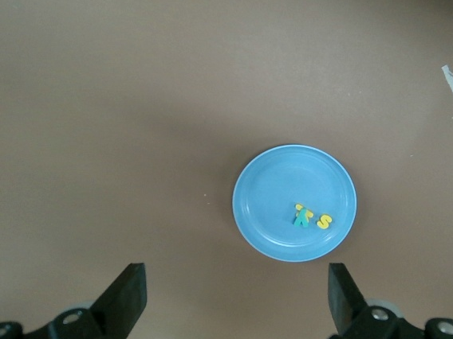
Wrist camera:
The left/right gap between the gripper fingers and the blue plate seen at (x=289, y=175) measures 0.063 meters to the right.
